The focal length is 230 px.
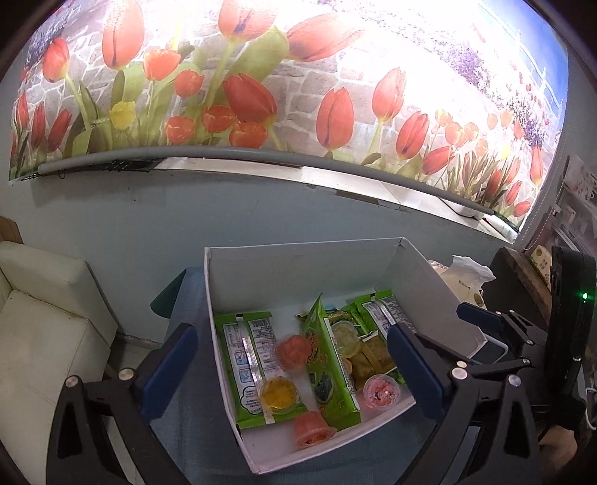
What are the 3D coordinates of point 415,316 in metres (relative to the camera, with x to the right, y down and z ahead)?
(0.188, 0.090, 0.313)

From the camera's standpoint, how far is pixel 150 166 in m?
0.331

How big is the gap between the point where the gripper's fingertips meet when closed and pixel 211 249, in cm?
13.6

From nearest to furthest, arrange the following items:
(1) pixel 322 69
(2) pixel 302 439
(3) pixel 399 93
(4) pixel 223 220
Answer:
1. (2) pixel 302 439
2. (1) pixel 322 69
3. (3) pixel 399 93
4. (4) pixel 223 220

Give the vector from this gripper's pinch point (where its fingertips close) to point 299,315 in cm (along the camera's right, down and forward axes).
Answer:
(0.7, 4.7, 18.9)

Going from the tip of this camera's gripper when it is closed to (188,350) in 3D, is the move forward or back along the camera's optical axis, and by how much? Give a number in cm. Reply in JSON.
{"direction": "back", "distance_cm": 3.6}

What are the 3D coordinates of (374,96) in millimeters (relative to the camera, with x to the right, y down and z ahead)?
(123, -247, 271)

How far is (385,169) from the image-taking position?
0.364 meters

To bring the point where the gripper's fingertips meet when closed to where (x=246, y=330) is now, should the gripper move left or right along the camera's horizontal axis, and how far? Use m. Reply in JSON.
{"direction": "left", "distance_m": 0.060}

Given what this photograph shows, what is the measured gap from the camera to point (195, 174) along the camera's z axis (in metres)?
0.356

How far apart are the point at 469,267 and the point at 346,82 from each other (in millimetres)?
346

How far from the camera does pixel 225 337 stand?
261 millimetres

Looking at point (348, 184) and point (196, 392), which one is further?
point (348, 184)

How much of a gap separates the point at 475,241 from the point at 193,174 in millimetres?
708

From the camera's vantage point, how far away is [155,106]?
0.769 ft

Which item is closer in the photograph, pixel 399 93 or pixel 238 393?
pixel 238 393

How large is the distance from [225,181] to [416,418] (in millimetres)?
477

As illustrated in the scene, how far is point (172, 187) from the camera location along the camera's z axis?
14.30 inches

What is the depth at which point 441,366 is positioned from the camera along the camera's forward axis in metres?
0.070

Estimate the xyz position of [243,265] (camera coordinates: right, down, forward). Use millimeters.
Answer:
(-57, 9, 253)

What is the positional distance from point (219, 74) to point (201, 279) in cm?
31.2

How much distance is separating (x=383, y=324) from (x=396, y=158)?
28.1 centimetres

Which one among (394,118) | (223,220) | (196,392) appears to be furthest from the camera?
(223,220)

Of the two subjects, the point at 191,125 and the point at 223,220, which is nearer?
the point at 191,125

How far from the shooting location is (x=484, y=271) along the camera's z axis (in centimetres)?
30.1

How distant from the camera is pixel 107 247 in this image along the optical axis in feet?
1.391

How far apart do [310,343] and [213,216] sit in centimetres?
29.1
